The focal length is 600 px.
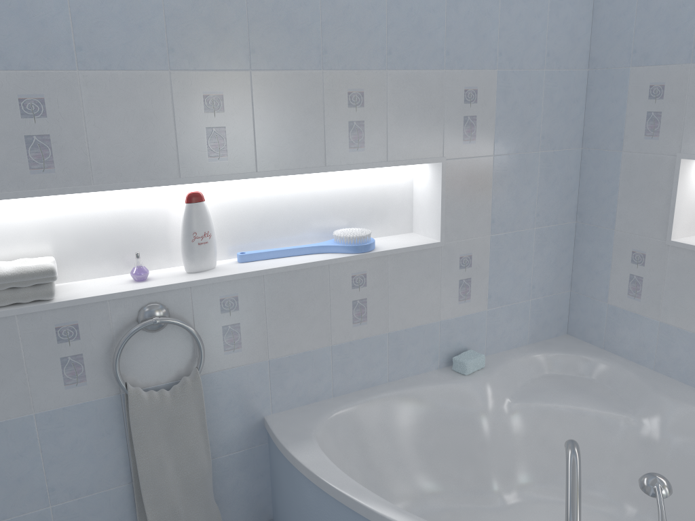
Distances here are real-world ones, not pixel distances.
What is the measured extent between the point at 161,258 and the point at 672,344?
2.01 m

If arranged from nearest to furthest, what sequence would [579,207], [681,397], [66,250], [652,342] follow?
1. [66,250]
2. [681,397]
3. [652,342]
4. [579,207]

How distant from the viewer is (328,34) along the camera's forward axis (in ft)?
6.57

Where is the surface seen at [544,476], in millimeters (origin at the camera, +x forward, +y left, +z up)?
(2409, -789, -865)

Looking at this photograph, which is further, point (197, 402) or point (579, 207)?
point (579, 207)

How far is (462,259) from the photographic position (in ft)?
8.18

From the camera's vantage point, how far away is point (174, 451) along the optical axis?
2.01 metres

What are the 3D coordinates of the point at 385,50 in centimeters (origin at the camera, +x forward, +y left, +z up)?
(211, -13, 74)

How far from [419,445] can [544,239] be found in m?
1.06

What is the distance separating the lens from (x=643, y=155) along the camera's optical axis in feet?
7.90

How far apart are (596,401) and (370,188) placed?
4.15ft

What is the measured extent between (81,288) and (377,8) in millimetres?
1352

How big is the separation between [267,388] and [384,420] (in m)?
0.49

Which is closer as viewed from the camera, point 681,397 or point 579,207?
point 681,397

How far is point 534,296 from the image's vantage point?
9.00 feet

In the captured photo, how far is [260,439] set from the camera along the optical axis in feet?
7.33

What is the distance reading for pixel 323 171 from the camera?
2.10 m

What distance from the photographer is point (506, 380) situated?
2.54 metres

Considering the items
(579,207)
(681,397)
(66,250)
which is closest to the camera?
(66,250)

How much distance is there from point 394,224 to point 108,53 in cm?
128

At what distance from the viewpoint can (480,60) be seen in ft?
7.58

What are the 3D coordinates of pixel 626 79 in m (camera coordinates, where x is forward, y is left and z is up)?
(2.43, -1.12, 0.73)

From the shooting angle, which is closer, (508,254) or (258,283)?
(258,283)
